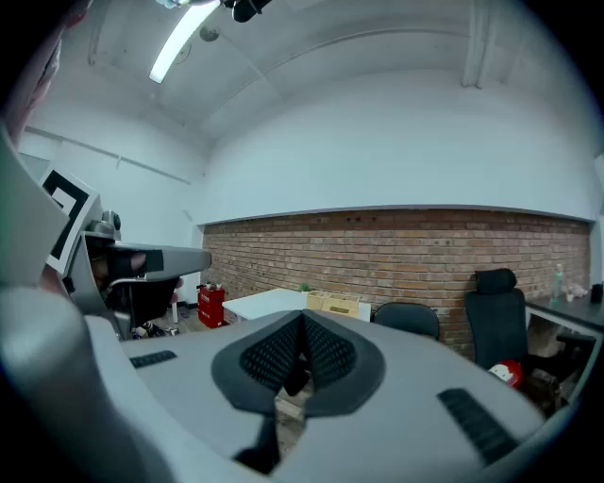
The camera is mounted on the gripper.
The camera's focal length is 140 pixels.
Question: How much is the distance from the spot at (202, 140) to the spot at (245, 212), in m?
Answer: 2.19 m.

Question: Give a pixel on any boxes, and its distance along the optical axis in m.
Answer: (332, 303), 0.71 m

